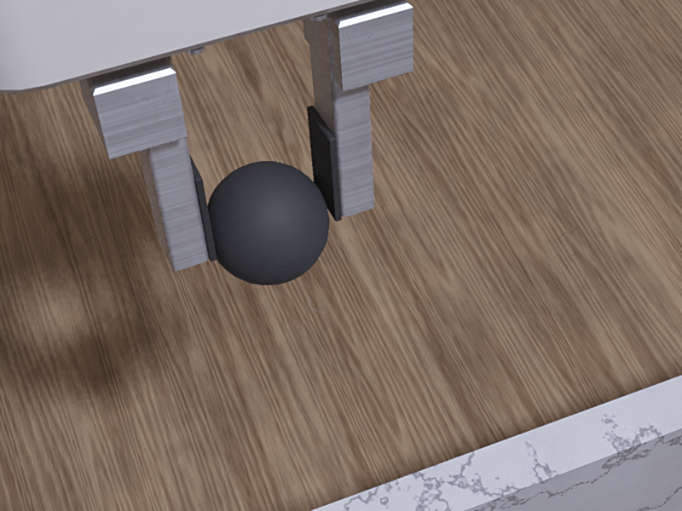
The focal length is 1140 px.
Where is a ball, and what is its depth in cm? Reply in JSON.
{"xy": [268, 222], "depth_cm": 34.6}
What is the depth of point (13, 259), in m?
0.688
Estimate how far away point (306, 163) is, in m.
0.740
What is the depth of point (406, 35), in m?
0.320
